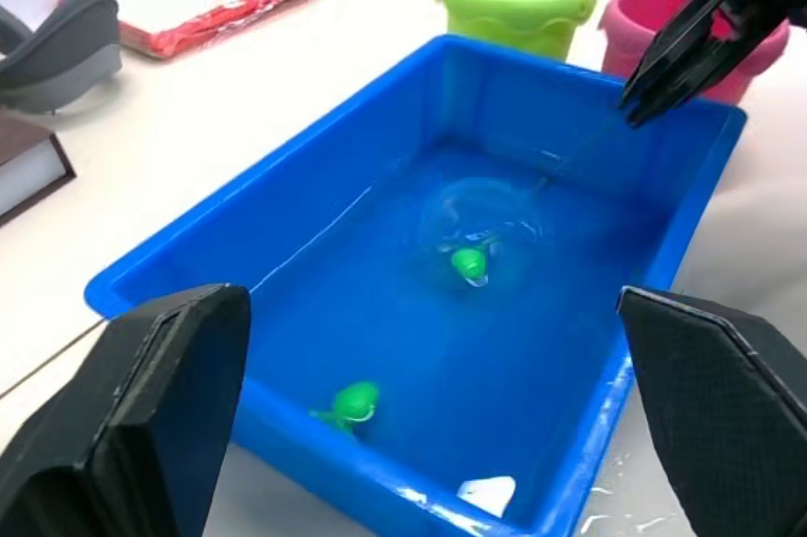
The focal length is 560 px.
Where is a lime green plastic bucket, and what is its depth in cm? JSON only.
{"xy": [536, 26], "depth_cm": 36.4}
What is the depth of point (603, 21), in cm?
34.9
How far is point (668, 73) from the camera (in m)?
0.269
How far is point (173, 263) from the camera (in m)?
0.229
